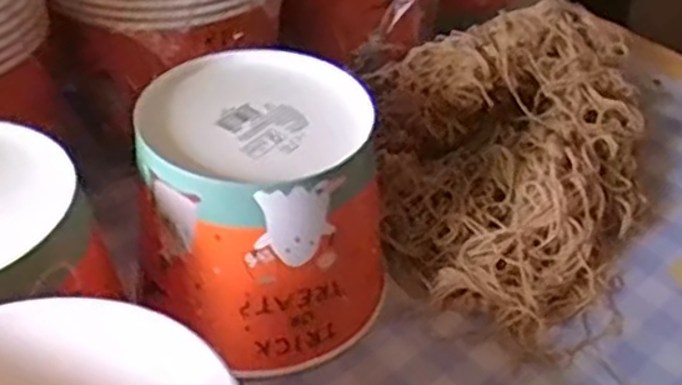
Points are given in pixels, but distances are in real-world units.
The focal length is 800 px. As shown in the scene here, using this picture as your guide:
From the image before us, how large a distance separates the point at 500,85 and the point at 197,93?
257mm

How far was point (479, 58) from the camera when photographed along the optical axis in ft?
2.05

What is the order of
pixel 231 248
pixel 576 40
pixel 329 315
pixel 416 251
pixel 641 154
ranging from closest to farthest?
1. pixel 231 248
2. pixel 329 315
3. pixel 416 251
4. pixel 641 154
5. pixel 576 40

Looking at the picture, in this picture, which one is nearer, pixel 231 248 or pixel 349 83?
pixel 231 248

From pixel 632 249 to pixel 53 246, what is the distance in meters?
0.39

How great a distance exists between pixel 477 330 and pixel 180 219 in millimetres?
205

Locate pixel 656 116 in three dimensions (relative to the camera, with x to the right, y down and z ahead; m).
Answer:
(0.289, -0.069, 0.702)

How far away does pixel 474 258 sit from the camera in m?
0.53

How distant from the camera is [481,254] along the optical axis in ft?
1.73

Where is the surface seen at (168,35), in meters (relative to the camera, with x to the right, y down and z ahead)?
(-0.112, -0.103, 0.540)

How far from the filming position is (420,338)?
516mm

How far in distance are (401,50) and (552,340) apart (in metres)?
0.29

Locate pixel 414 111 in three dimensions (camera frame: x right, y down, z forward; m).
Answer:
(0.056, -0.061, 0.603)

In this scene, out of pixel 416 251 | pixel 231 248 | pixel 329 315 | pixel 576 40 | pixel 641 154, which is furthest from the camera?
pixel 576 40

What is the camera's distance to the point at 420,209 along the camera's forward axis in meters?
0.56

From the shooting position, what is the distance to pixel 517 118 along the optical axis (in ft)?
2.03

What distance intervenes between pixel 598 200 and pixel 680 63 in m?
0.33

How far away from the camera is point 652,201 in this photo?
59.4 cm

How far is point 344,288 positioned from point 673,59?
49.8 centimetres

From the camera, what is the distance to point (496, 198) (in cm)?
55.8

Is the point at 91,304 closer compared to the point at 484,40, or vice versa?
the point at 91,304

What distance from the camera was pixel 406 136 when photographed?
0.60 metres

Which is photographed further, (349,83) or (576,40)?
(576,40)
